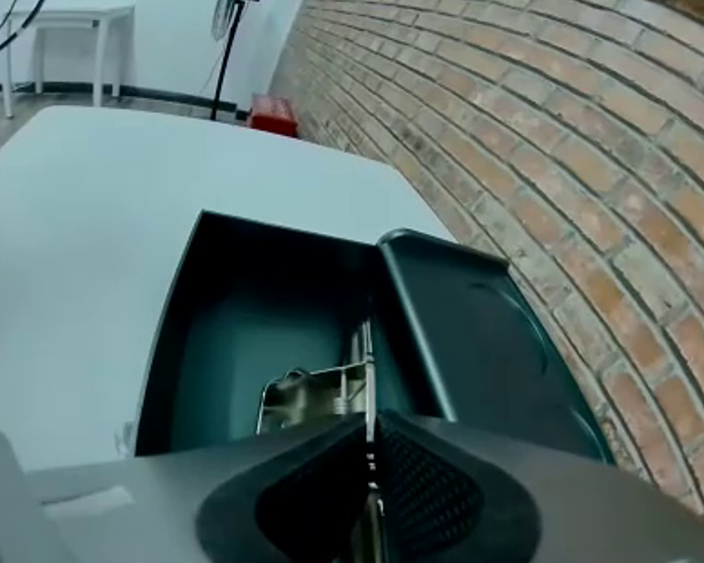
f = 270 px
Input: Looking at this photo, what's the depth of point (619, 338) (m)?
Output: 0.292 metres
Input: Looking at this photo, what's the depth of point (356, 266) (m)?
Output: 0.201 metres
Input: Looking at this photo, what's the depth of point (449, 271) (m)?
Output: 0.200 metres
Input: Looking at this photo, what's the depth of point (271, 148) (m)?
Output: 0.390 metres
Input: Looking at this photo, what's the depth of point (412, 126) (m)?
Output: 0.654 metres
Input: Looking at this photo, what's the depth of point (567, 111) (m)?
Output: 0.337 metres
